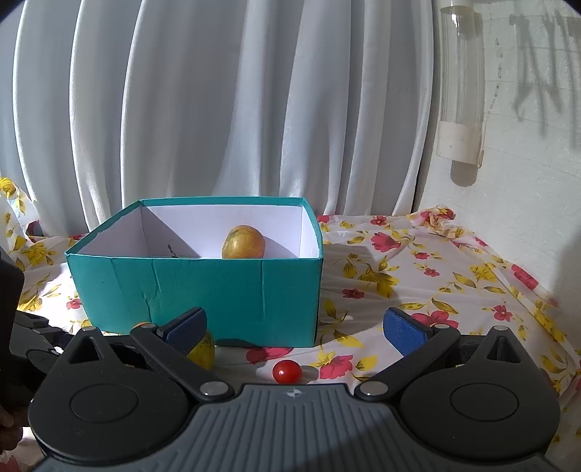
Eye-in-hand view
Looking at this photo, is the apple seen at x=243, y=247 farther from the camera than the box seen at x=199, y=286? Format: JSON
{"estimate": true}

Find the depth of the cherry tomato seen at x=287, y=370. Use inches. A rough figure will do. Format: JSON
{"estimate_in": 9}

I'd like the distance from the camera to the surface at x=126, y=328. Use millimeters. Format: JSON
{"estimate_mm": 262}

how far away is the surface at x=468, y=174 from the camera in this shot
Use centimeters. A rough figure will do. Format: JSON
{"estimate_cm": 51}

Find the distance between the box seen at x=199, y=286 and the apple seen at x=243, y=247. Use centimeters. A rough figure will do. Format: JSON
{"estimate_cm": 15}

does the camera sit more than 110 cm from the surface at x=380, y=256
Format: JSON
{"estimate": false}

